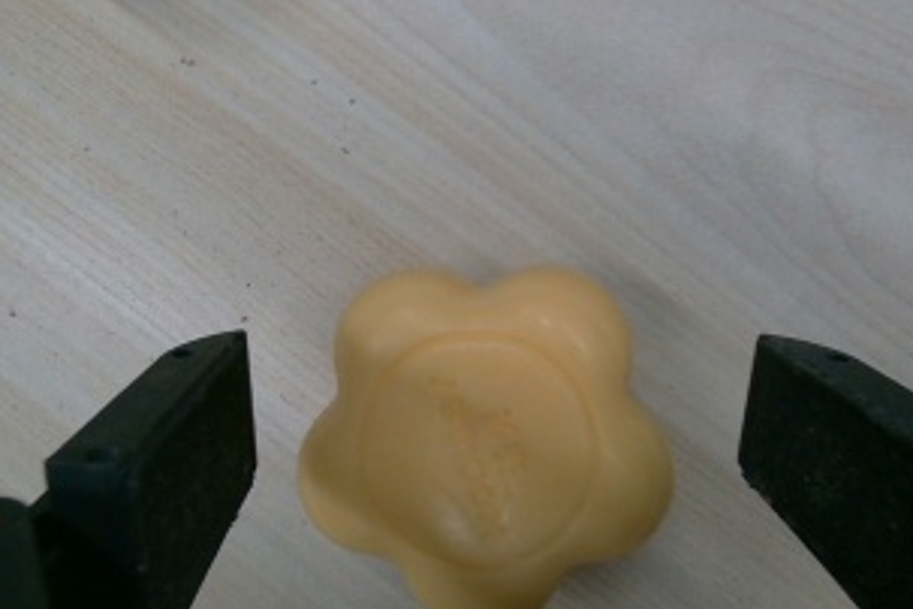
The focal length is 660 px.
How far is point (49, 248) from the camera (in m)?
0.148
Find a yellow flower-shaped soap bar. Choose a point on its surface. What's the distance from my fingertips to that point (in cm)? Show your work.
Where the fingertips would meet: at (490, 366), depth ≈ 11.2 cm
Yellow flower-shaped soap bar: at (486, 462), depth ≈ 10.4 cm
Forward = object depth - fingertip depth = 10.4 - 11.2 = -0.8 cm
Right of the fingertips ≈ -0.1 cm
Down from the fingertips ≈ 1.5 cm
Distance = sqrt(forward^2 + right^2 + down^2) = sqrt((-0.8)^2 + (-0.1)^2 + 1.5^2) = 1.7 cm
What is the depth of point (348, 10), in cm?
14.0
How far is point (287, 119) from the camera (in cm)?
14.2
